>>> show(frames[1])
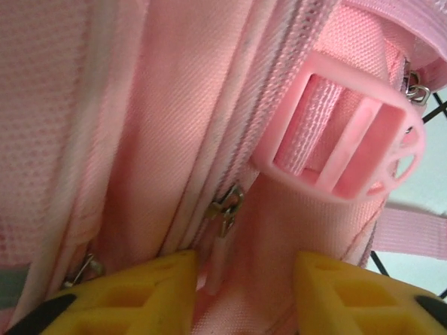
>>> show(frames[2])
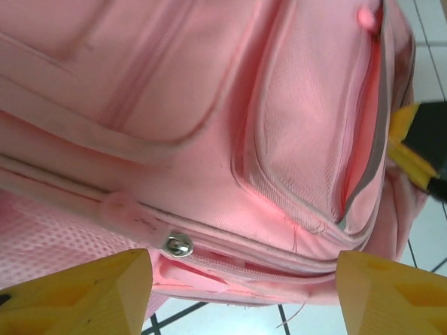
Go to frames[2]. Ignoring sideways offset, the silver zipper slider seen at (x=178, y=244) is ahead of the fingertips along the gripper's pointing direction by 2.8 cm.
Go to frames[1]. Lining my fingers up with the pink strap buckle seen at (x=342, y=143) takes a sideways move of 2.4 cm right.
